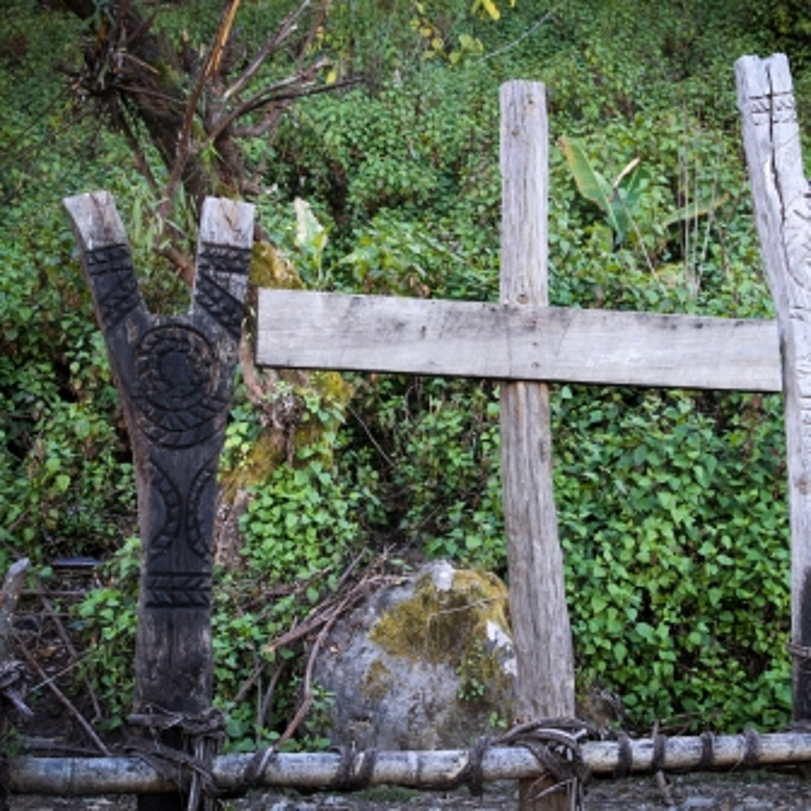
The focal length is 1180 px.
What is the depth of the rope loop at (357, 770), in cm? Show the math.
Edge pixels: (334, 790), (377, 752)
Real size ~ 15.8 cm
Size in the image = sqrt((377 - 334)**2 + (790 - 752)**2) = 57 px
Depth = focal length * real size / size in the image = 1180 * 15.8 / 57 = 327.1 cm
